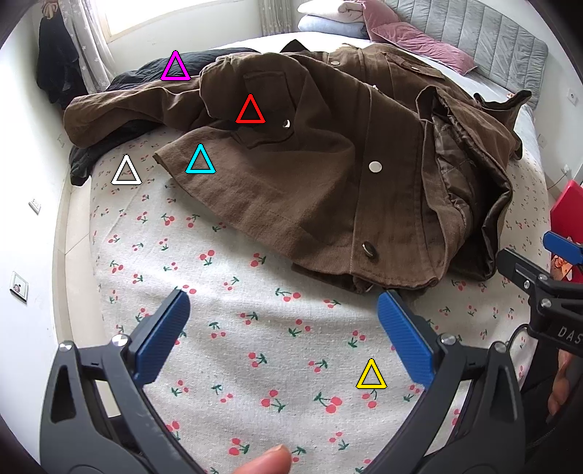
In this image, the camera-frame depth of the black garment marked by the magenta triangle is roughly 38.0 centimetres.
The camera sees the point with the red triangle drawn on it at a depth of 25.8 centimetres.
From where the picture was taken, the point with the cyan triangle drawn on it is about 22.8 centimetres away.
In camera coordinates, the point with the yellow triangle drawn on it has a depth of 12.6 centimetres.
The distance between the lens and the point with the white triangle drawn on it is 26.1 centimetres.
